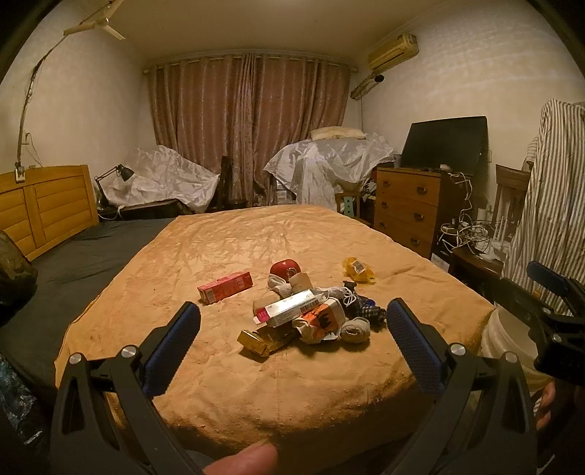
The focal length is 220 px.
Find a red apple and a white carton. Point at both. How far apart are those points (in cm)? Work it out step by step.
Red apple: pixel (285, 269), depth ≈ 54.0 cm
White carton: pixel (293, 309), depth ≈ 36.3 cm
Difference across the image ≈ 4.9 cm
Depth difference = 54.0 - 36.3 = 17.7 cm
Total distance = √(difference across the image² + depth difference²) = √(4.9² + 17.7²) = 18.4 cm
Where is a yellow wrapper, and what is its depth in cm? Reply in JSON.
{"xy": [359, 269], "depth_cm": 56.8}
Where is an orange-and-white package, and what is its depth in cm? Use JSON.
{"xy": [324, 318], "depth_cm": 35.3}
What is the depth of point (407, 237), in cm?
155.5
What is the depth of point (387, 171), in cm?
175.3
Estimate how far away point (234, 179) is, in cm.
258.6
